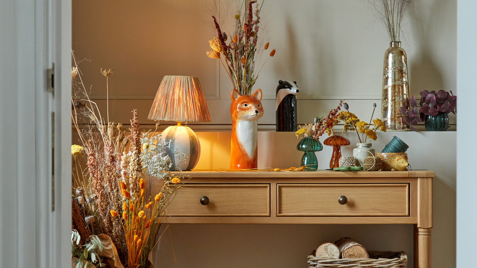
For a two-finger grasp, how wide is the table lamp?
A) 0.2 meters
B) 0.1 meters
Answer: A
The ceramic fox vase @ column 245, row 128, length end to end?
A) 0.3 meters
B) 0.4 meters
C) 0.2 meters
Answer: A
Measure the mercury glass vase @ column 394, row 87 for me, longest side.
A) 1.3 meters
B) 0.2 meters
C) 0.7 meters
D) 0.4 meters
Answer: D
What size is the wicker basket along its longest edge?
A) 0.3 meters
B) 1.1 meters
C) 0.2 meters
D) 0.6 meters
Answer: A
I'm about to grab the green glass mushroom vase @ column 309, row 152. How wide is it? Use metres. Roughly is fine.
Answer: 0.1 meters
